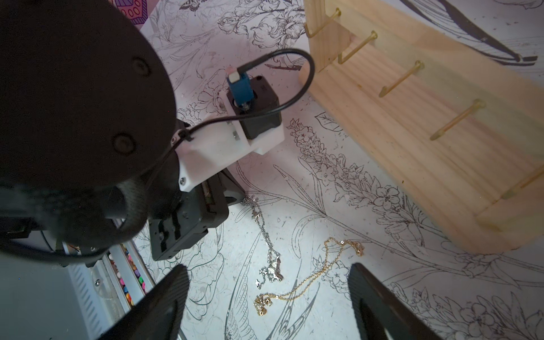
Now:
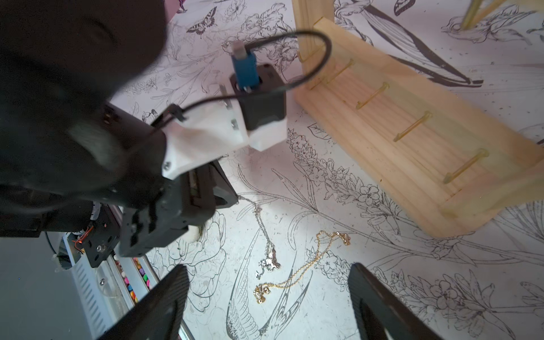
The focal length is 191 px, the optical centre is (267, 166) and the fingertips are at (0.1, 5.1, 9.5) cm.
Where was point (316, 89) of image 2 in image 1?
[326, 72]
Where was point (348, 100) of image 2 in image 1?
[364, 86]
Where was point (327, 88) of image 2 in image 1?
[339, 70]
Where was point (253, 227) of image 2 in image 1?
[253, 231]
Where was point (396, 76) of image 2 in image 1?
[437, 51]
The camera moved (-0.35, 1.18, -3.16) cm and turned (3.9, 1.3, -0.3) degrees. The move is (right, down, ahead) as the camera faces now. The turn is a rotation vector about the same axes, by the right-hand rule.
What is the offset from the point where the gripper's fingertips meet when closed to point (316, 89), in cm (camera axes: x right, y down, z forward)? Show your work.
Same point in image 1: (326, 72)
Lens distortion: small
Corrected for the turn = (326, 72) rotated by (-3.9, -1.3, 0.3) degrees = (320, 88)
Shift in x = 320 - 316 = 4 px, too small to triangulate
Estimated depth ≈ 27.3 cm
Right of the camera ≈ 7.1 cm
Down from the camera ≈ -10.2 cm
From the fingertips = (right, down, depth) - fingertips = (7.1, -10.2, 27.3) - (0.1, 5.1, 9.5) = (7.0, -15.3, 17.8) cm
Between the fingers? no
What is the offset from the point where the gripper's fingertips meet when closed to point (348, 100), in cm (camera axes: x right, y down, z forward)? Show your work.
Same point in image 1: (364, 86)
Lens distortion: small
Corrected for the turn = (364, 86) rotated by (-3.9, -1.3, 0.3) degrees = (357, 102)
Shift in x = 357 - 348 = 9 px, too small to triangulate
Estimated depth ≈ 25.2 cm
Right of the camera ≈ 10.7 cm
Down from the camera ≈ -8.1 cm
From the fingertips = (right, down, depth) - fingertips = (10.7, -8.1, 25.2) - (0.1, 5.1, 9.5) = (10.6, -13.2, 15.7) cm
Between the fingers? no
